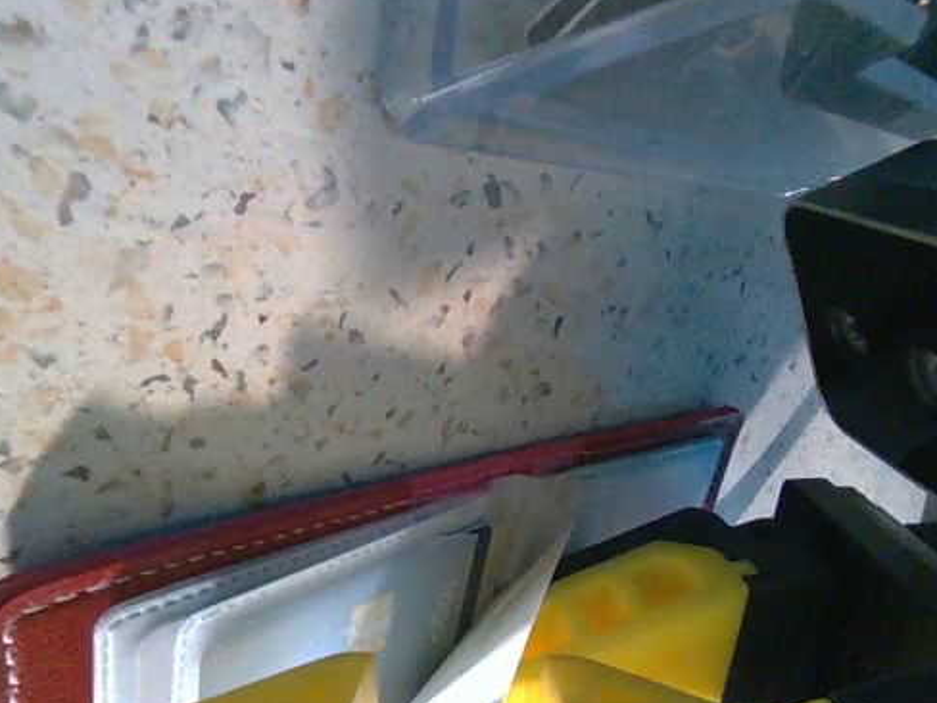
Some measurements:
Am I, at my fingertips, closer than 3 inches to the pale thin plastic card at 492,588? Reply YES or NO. YES
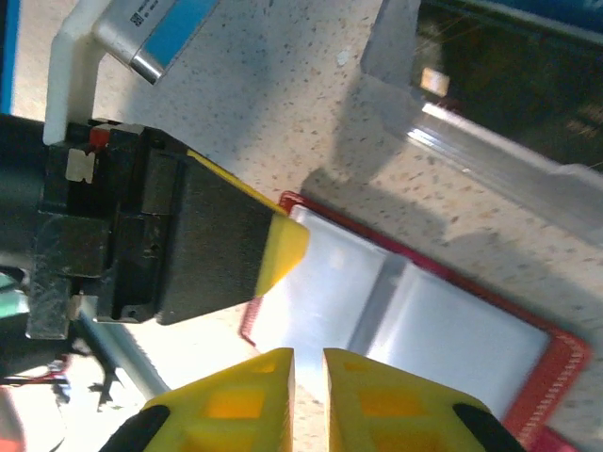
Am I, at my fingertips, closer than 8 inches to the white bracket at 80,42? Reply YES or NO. YES
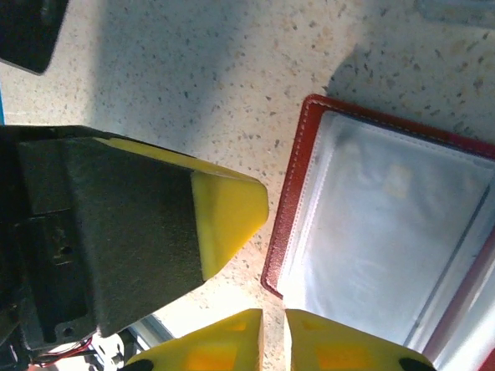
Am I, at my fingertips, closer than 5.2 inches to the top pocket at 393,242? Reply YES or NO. YES
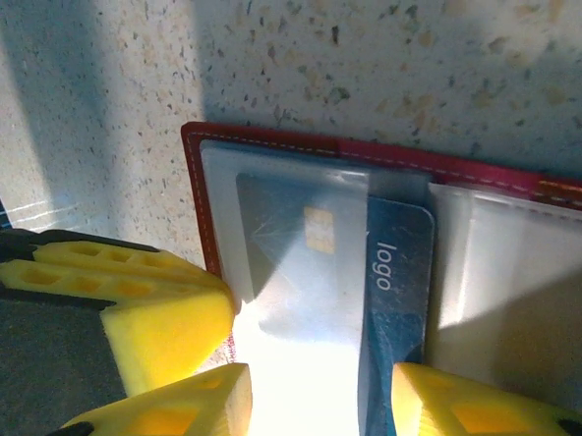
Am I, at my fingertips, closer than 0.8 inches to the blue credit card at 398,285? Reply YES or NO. NO
